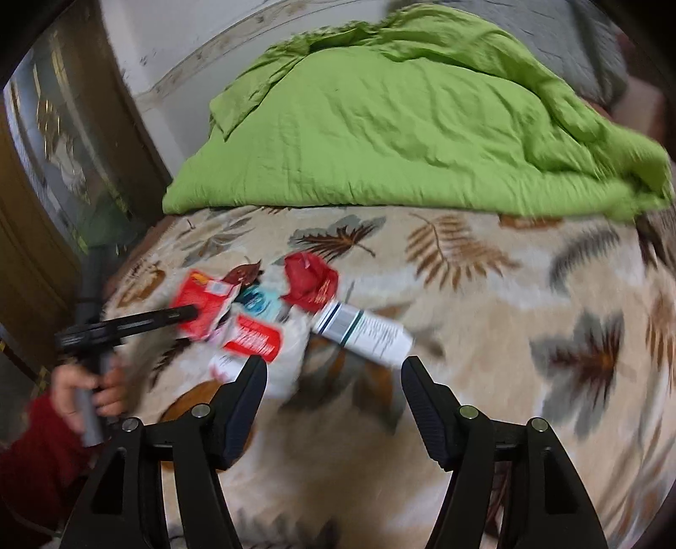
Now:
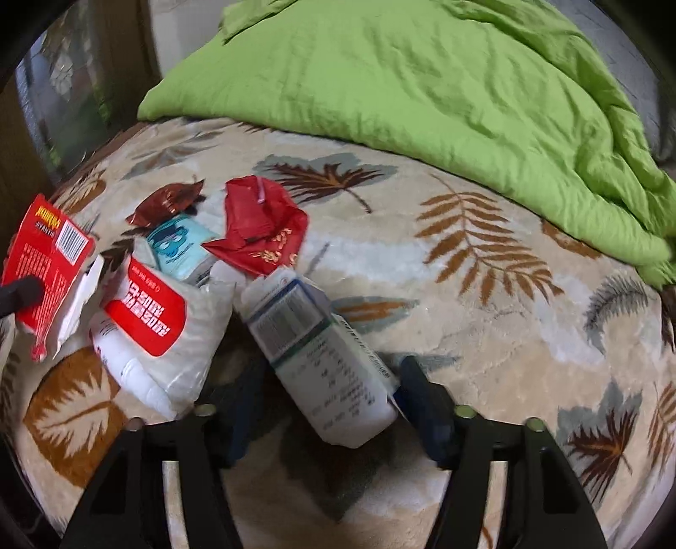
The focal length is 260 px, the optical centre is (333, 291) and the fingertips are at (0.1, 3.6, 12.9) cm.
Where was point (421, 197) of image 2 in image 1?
[406, 233]
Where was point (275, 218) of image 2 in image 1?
[318, 276]
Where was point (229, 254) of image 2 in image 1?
[296, 301]
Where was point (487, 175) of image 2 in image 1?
[450, 200]
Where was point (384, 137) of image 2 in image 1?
[371, 196]
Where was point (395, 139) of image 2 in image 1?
[379, 196]
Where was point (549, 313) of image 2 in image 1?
[504, 281]
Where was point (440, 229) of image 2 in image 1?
[422, 252]
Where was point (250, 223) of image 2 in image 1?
[304, 281]
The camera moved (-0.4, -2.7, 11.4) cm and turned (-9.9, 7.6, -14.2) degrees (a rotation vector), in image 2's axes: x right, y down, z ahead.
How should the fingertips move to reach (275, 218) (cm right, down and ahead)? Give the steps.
Match in image 1: (318, 276)
Lens distortion: too large to triangulate
Estimated depth: about 16.3 cm
Right of the camera: about -3.8 cm
Down from the camera: about -4.8 cm
From the fingertips = (right, down, depth) - fingertips = (-3.8, -4.8, 16.3) - (0.1, 3.6, 12.9) = (-3.9, -8.4, 3.4) cm
Between the fingers? no
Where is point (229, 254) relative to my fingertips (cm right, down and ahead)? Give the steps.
Match in image 1: (296, 301)
Lens distortion: too large to triangulate
Estimated depth: about 15.4 cm
Right of the camera: about -6.6 cm
Down from the camera: about -2.4 cm
From the fingertips = (right, down, depth) - fingertips = (-6.6, -2.4, 15.4) - (0.1, 3.6, 12.9) = (-6.7, -6.0, 2.5) cm
Between the fingers? no
